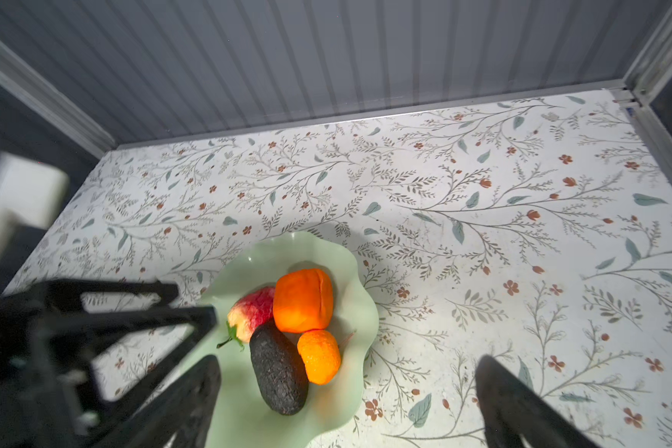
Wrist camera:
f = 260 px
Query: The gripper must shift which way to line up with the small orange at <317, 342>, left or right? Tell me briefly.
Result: Left, that's it.
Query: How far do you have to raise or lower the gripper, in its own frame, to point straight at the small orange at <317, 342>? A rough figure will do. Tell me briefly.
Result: You'd move 14 cm down.
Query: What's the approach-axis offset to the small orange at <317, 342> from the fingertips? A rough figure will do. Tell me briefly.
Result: 13 cm more.
